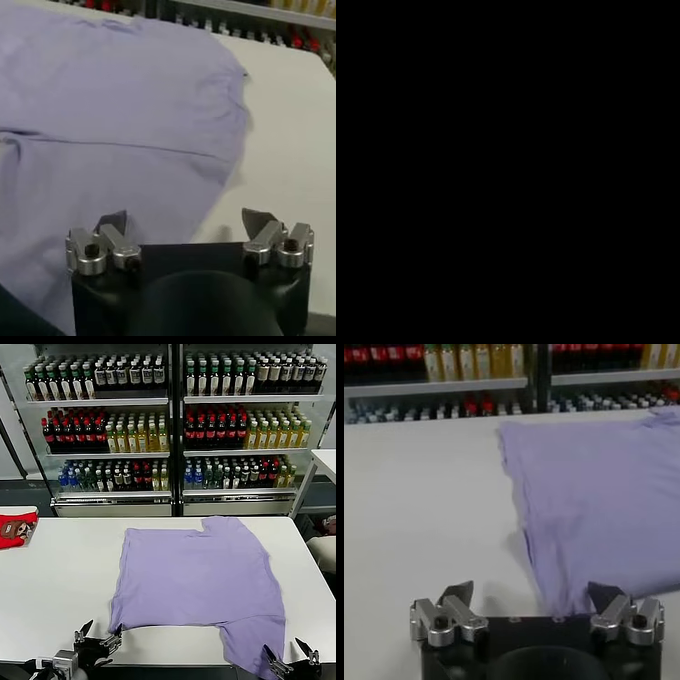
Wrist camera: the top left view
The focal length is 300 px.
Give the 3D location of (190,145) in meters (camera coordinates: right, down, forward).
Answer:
(0.024, -0.024, 0.323)

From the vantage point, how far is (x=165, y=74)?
17.81 inches

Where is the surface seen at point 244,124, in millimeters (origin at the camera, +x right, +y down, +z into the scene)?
(95, -54, 372)

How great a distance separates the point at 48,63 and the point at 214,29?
124.2 centimetres

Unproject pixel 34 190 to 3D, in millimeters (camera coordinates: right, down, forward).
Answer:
(-107, 18, 254)

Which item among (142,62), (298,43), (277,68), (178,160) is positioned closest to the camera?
(178,160)

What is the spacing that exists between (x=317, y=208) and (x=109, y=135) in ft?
0.72

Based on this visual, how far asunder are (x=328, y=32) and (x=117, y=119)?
5.315 feet

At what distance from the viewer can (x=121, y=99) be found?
1.259 ft

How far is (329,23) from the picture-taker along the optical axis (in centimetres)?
124.8

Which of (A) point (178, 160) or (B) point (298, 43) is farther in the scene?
(B) point (298, 43)

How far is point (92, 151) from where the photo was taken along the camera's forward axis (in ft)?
0.98

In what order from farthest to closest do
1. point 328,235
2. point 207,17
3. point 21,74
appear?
point 207,17, point 21,74, point 328,235

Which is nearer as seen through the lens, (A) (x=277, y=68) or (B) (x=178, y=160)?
(B) (x=178, y=160)

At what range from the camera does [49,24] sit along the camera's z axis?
21.52 inches

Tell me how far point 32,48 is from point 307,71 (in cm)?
46.2

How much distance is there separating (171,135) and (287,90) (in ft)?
0.81

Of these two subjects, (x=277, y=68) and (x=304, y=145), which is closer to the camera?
(x=304, y=145)

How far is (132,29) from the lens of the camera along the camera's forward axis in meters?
0.57

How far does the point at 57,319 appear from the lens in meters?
0.18

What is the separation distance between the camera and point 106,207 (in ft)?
0.81

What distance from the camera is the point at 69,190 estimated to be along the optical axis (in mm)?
258

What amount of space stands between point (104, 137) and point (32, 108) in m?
0.09
